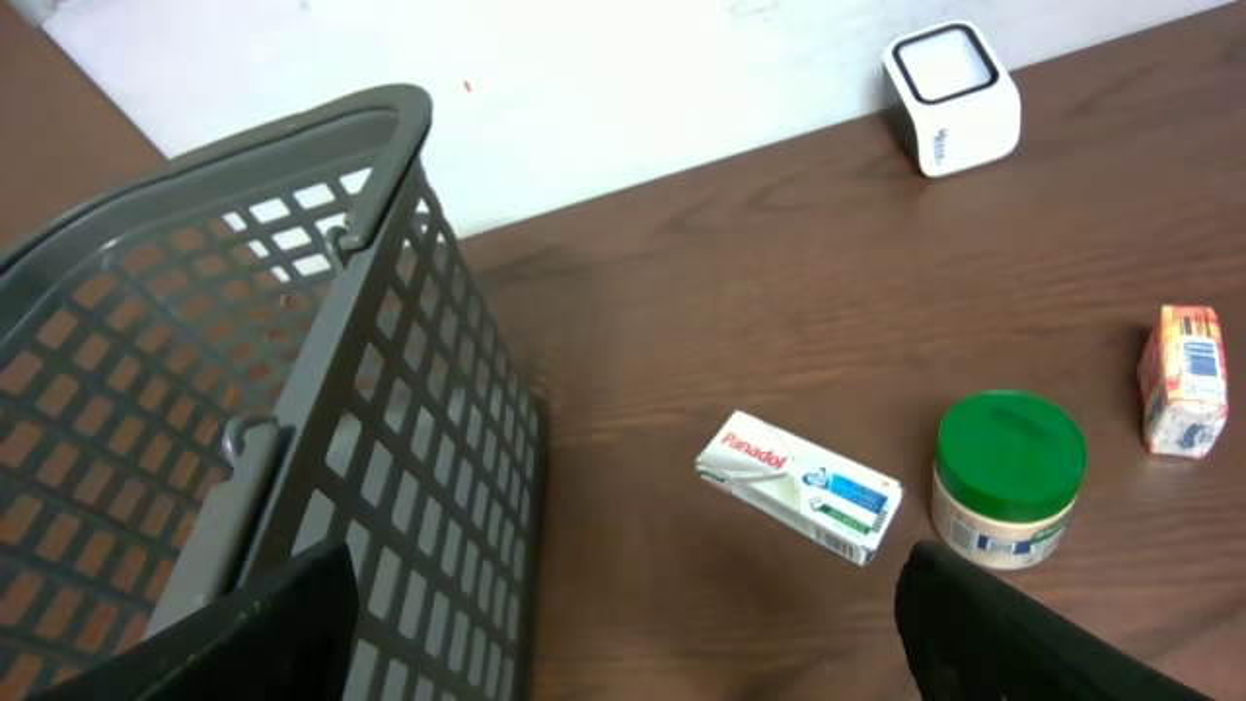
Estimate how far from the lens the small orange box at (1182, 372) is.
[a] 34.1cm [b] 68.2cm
a
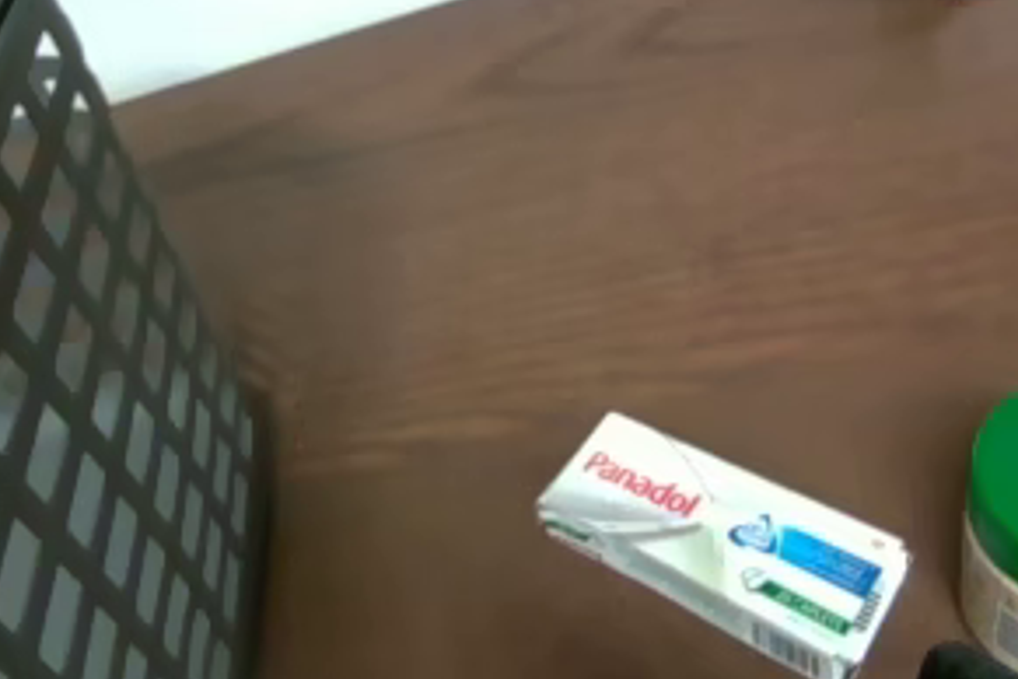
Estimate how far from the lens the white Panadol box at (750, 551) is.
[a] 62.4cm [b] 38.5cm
b
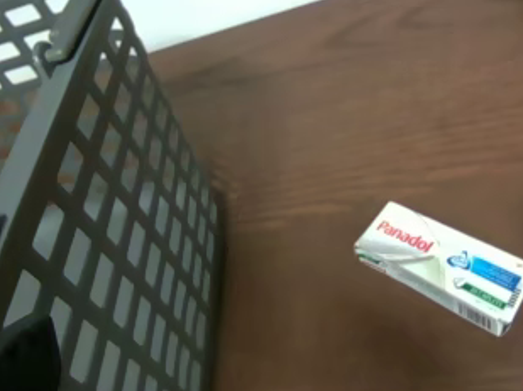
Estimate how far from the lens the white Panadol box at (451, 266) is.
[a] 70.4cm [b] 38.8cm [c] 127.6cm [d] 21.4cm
b
